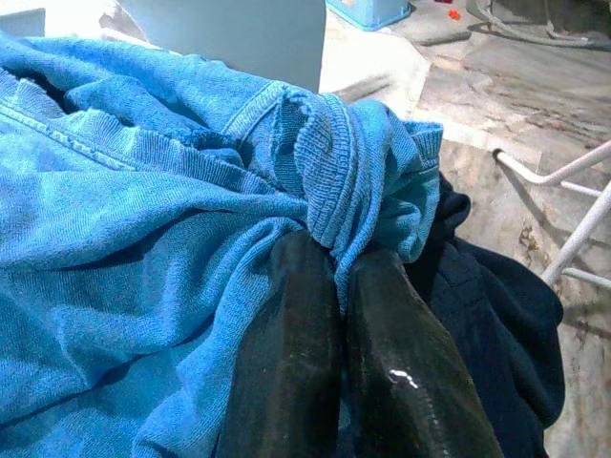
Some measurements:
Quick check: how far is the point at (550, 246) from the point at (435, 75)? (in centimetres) As the crow flies, the point at (550, 246) to the point at (435, 75) is 66.7 cm.
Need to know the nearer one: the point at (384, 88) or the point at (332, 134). When the point at (384, 88) and the point at (332, 134) are compared by distance to the camera, the closer is the point at (332, 134).
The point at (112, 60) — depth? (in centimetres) The scene depth at the point at (112, 60) is 14.8 cm.
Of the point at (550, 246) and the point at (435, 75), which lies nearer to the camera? When the point at (550, 246) and the point at (435, 75) are compared by distance to the camera, the closer is the point at (550, 246).
